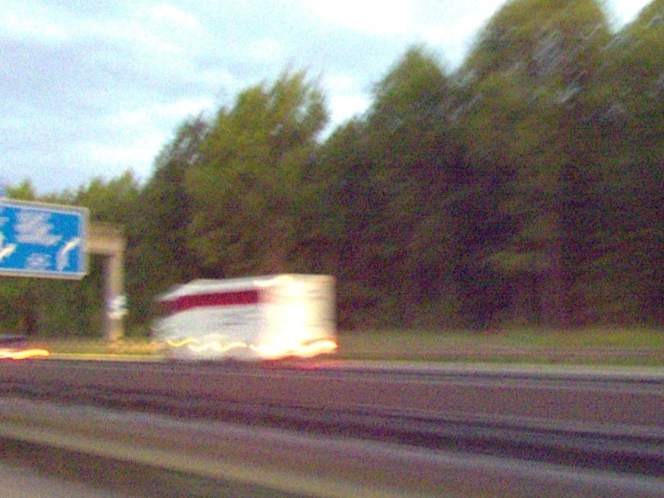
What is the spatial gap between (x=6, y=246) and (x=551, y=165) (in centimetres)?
3331

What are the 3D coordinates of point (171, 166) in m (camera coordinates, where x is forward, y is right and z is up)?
(73.36, -13.49, 6.73)

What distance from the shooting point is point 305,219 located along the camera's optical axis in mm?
64423

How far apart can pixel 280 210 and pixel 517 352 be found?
30377mm

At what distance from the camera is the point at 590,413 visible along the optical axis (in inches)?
149

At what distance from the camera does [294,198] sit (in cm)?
6126

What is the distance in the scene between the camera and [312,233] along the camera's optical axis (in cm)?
6667

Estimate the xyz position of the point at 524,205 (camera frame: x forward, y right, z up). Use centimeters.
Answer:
(4852, 1160, 260)

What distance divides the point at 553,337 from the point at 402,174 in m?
20.2

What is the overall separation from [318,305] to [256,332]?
3481 millimetres

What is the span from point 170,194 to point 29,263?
1749 centimetres

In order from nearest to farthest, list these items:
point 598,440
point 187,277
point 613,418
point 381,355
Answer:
point 613,418 < point 598,440 < point 381,355 < point 187,277

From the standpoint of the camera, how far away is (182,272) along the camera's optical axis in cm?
7070

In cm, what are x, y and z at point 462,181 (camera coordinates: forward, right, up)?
(5695, 921, 457)

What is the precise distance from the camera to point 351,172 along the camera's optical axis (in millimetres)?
67685

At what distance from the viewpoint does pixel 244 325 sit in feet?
125

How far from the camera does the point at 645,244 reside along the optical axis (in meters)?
54.3

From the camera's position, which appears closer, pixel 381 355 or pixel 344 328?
pixel 344 328

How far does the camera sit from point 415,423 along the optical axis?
6742 millimetres

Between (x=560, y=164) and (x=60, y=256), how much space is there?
32.1 metres

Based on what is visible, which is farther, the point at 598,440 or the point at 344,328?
the point at 344,328

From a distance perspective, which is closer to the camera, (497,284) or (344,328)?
(344,328)

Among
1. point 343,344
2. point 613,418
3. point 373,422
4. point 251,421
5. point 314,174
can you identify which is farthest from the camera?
point 314,174
